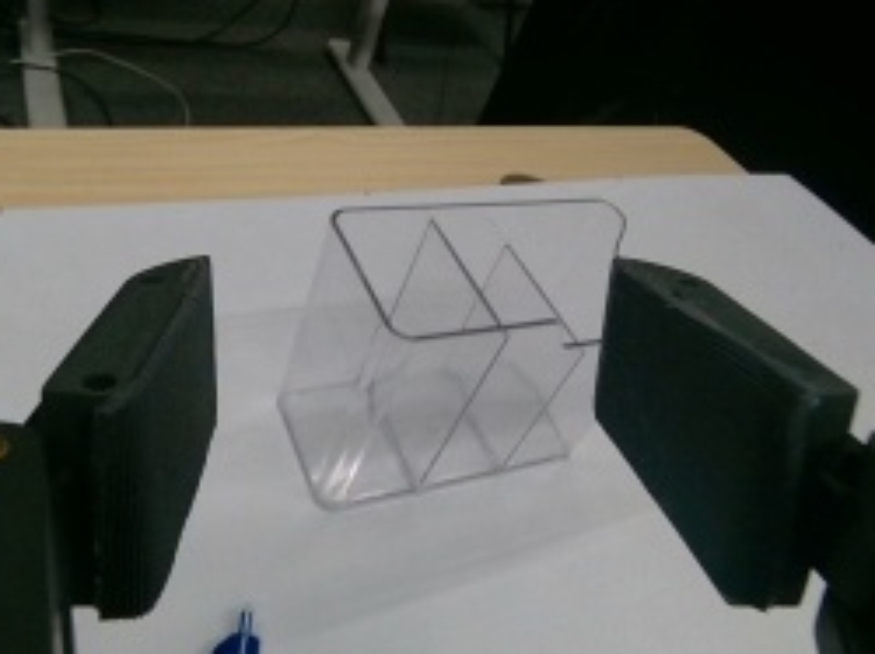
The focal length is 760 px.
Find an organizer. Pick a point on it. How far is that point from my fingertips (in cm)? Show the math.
Where the fingertips would meet: at (426, 351), depth ≈ 11.2 cm
Organizer: at (435, 393), depth ≈ 27.1 cm
Forward = object depth - fingertip depth = 27.1 - 11.2 = 15.9 cm
Right of the fingertips ≈ 1.9 cm
Down from the fingertips ≈ 2.4 cm
Straight-line distance = sqrt(forward^2 + right^2 + down^2) = sqrt(15.9^2 + 1.9^2 + 2.4^2) = 16.2 cm
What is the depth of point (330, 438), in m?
0.31
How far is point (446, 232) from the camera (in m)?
0.28
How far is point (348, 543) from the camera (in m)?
0.28
